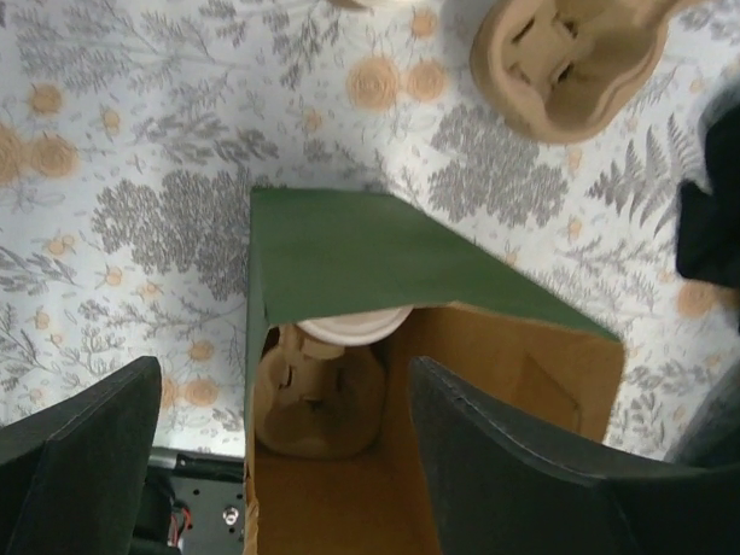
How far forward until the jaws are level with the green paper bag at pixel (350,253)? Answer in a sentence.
Moving straight along its axis, the tool tip reaches the level of the green paper bag at pixel (350,253) after 7.7 cm.
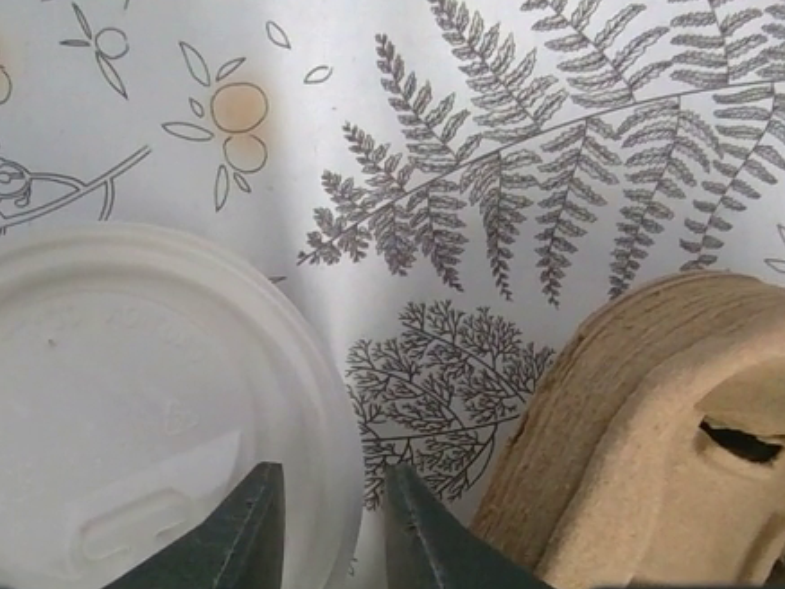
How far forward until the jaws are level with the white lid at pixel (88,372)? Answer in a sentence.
Moving straight along its axis, the tool tip reaches the level of the white lid at pixel (88,372) after 3.3 cm.
